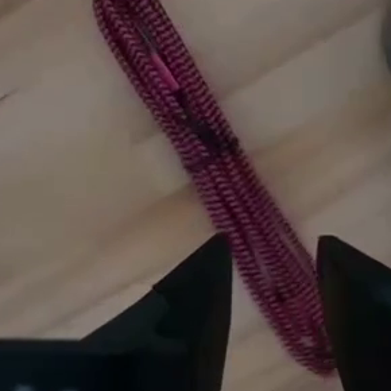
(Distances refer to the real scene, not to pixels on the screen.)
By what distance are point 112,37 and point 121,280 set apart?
0.305 ft

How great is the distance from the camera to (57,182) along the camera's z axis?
176mm

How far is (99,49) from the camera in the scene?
16.8 centimetres

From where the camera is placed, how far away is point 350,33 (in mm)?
163

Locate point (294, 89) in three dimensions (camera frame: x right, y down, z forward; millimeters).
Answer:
(39, -41, 167)

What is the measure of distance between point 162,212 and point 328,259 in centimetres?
9.1

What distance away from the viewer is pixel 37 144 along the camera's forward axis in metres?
0.174

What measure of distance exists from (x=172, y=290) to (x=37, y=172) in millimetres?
119

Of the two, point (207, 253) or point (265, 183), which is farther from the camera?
point (265, 183)

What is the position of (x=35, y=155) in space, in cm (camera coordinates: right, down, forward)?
(-6.1, -1.5, 17.5)

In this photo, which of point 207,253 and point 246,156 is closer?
point 207,253

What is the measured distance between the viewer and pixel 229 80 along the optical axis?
0.168 metres

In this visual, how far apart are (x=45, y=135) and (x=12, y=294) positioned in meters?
0.065

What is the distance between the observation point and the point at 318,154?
0.557 ft

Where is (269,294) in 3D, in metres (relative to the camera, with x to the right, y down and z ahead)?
(0.028, 0.037, 0.164)

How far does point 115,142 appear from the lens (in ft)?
0.566

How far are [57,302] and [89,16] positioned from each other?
0.112m

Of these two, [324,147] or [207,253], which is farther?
[324,147]

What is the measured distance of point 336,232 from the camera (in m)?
0.174

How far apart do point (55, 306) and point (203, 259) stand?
0.114 metres

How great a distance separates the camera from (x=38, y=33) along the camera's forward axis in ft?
0.553
